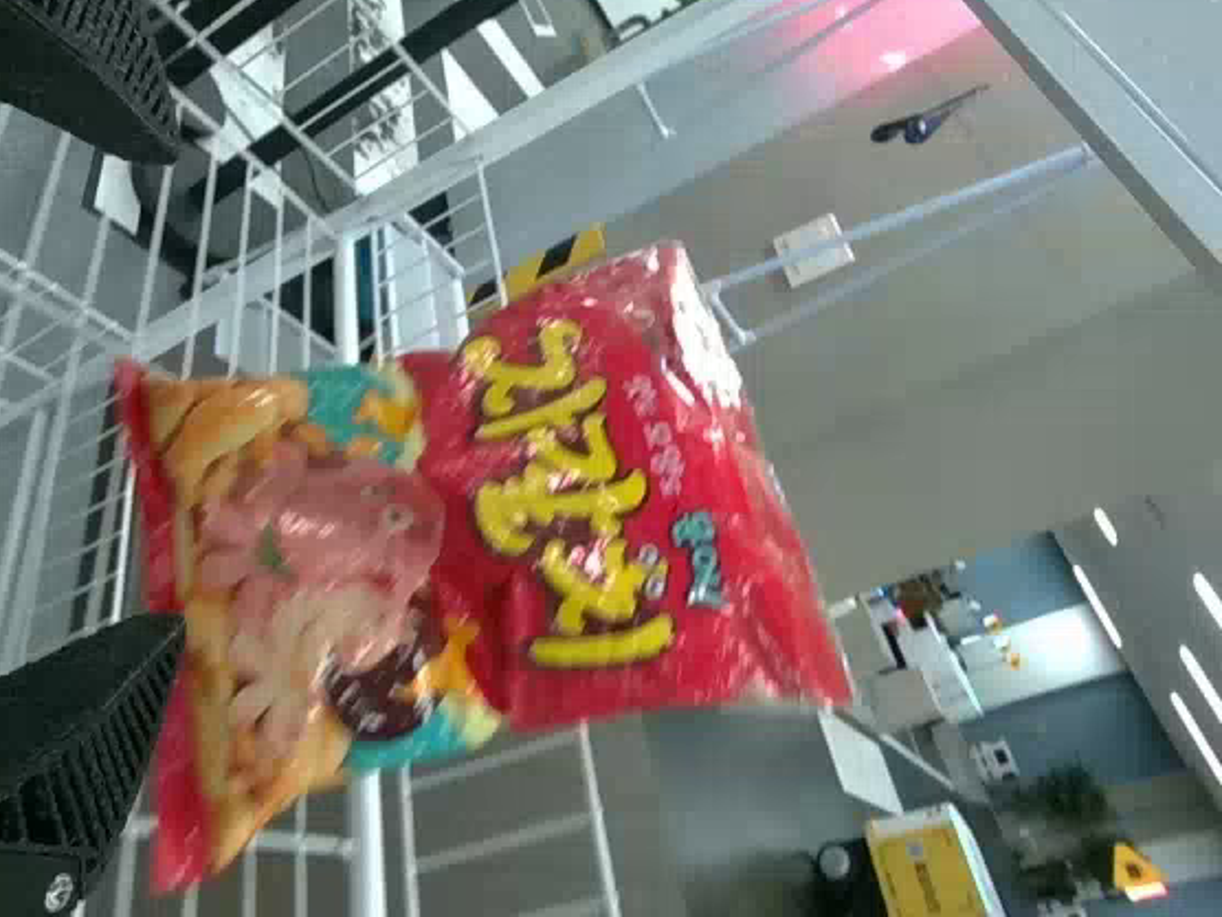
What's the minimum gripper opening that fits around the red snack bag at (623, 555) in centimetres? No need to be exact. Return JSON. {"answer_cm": 13}
